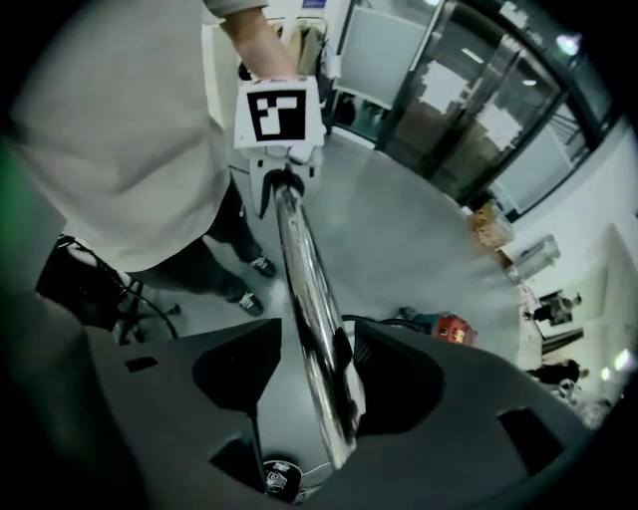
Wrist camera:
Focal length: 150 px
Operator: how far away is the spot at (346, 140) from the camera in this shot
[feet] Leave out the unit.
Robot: 6.7
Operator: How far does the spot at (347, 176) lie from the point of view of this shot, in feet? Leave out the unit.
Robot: 5.2
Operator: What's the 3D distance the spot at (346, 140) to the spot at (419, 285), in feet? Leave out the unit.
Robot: 7.3
